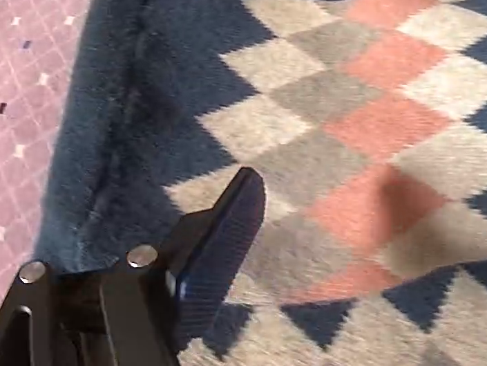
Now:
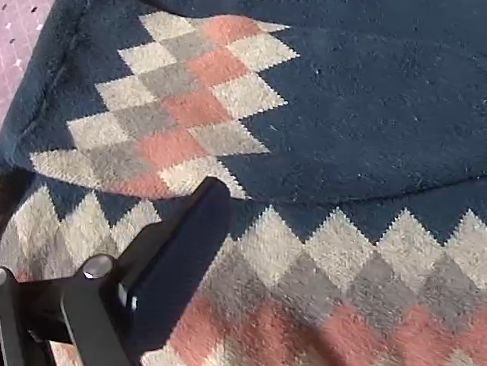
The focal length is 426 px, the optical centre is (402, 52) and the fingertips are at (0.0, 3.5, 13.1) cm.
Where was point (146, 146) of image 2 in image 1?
[328, 214]
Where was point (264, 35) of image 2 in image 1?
[446, 6]
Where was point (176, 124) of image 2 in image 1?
[363, 158]
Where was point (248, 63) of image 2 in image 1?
[441, 43]
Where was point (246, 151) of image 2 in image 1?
out of view
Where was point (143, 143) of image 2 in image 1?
[321, 210]
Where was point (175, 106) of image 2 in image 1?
[348, 129]
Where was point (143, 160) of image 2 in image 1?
[333, 242]
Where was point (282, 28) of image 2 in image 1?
out of view
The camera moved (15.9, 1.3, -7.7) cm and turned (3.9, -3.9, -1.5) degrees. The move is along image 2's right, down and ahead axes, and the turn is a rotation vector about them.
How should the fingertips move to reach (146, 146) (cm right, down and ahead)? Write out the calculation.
In image 1: (328, 214)
Lens distortion: too large to triangulate
Estimated depth ≈ 24.0 cm
Right of the camera ≈ -17.0 cm
Down from the camera ≈ 6.2 cm
From the fingertips = (right, down, depth) − fingertips = (-17.0, 6.2, 24.0) − (0.0, 3.5, 13.1) = (-17.0, 2.7, 10.9) cm
Between the fingers? no
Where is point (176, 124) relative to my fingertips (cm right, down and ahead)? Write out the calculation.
In image 1: (363, 158)
Lens distortion: too large to triangulate
Estimated depth ≈ 25.9 cm
Right of the camera ≈ -15.5 cm
Down from the camera ≈ 4.9 cm
From the fingertips = (right, down, depth) − fingertips = (-15.5, 4.9, 25.9) − (0.0, 3.5, 13.1) = (-15.5, 1.4, 12.8) cm
Between the fingers? no
